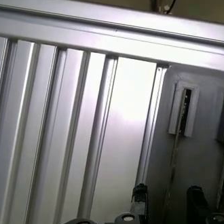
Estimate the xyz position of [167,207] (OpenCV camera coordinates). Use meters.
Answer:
(0.040, 0.069, 0.187)

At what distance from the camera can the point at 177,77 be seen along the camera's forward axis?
0.19 meters

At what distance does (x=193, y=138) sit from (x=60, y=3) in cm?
14.4

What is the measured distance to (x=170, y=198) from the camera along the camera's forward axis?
0.619 ft

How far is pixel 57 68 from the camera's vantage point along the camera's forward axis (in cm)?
21.6

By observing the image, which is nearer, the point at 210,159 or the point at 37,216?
the point at 210,159

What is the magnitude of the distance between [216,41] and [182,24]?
29 mm

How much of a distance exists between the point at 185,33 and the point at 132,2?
948 mm

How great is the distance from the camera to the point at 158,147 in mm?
193

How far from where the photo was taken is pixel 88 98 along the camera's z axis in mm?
209

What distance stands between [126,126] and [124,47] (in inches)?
2.36

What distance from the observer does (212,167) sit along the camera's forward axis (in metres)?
0.18

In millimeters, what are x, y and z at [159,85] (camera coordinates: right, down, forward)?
(36, -20, 202)

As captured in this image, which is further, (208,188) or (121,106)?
(121,106)

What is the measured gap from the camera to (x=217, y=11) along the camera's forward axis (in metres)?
1.02

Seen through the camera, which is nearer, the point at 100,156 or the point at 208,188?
the point at 208,188

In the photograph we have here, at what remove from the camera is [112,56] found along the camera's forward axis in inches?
8.23

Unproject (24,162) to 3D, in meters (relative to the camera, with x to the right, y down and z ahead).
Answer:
(-0.067, 0.039, 0.216)

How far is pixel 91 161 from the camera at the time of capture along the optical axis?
21.0 centimetres

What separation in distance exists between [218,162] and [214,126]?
26 mm

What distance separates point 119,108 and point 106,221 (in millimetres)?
87
